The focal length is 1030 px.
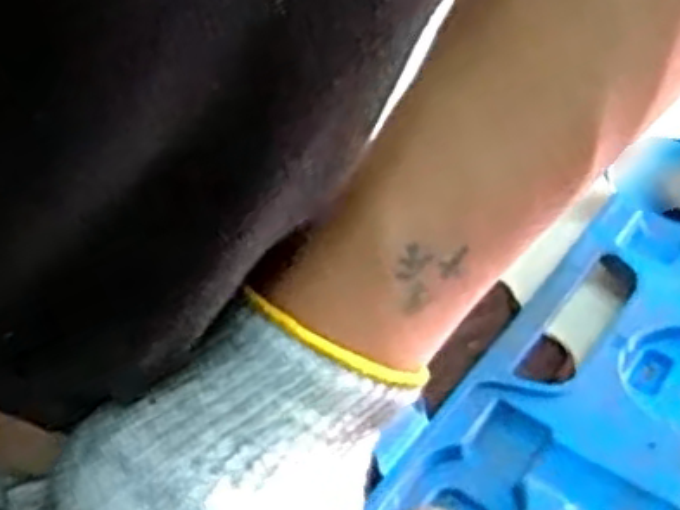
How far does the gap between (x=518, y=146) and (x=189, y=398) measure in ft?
0.35

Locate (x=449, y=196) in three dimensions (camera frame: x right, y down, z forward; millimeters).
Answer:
(28, -15, 265)

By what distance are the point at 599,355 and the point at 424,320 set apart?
236 mm

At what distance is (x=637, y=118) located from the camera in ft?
0.85

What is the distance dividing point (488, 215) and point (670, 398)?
25.9 centimetres

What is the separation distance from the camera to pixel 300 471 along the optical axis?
0.908 ft

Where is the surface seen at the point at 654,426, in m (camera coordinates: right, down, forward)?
(0.138, 0.075, 0.457)

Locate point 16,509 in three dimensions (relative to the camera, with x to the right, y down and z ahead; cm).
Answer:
(-10.2, 8.0, 32.5)

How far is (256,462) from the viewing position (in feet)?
0.88

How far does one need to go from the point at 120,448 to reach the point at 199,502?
0.03 m

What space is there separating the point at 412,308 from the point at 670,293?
0.29 m

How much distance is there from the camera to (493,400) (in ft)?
1.51

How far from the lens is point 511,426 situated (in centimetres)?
45.7

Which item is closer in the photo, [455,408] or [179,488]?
[179,488]

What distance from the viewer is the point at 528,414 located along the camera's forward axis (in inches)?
18.03

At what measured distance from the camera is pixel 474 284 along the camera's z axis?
0.898ft

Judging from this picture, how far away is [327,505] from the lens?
0.944 feet

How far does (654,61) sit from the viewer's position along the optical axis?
0.25 m

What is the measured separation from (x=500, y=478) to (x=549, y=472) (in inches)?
0.82
